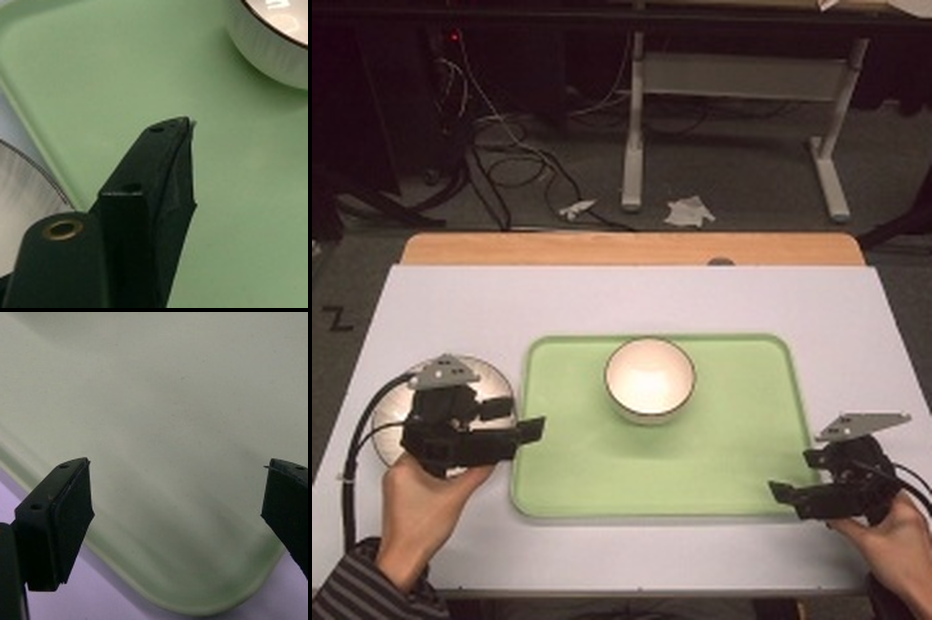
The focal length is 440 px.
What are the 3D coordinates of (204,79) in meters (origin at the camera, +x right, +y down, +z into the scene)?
(0.032, -0.047, 0.273)

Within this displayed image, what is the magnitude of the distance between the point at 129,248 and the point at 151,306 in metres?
0.012

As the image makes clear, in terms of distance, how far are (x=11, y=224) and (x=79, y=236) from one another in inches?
6.00

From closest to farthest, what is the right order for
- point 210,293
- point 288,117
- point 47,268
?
point 47,268
point 210,293
point 288,117

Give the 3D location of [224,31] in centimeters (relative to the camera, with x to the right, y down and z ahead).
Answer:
(4.8, -8.4, 29.4)

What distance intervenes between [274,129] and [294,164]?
25 mm

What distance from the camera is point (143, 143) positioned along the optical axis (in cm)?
9.4

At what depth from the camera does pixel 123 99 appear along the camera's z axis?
0.856 ft

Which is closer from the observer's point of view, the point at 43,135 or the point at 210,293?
the point at 210,293

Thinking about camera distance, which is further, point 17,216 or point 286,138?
point 286,138

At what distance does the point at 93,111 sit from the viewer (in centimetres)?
25.6

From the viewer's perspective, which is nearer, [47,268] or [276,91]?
[47,268]

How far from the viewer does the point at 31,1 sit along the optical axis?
280 mm

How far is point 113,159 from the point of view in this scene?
243mm

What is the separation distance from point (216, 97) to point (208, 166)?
0.047 m

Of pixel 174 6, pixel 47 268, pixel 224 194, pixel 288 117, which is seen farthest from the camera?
pixel 174 6

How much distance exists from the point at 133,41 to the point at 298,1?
0.378 feet

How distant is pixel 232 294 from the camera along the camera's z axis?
213 mm

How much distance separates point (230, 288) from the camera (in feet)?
0.703

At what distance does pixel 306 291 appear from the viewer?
21.5 centimetres

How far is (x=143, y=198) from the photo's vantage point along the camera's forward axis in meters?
0.074

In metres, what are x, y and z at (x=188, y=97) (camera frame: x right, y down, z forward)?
(0.021, -0.034, 0.265)

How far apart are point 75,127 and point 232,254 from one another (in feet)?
0.354
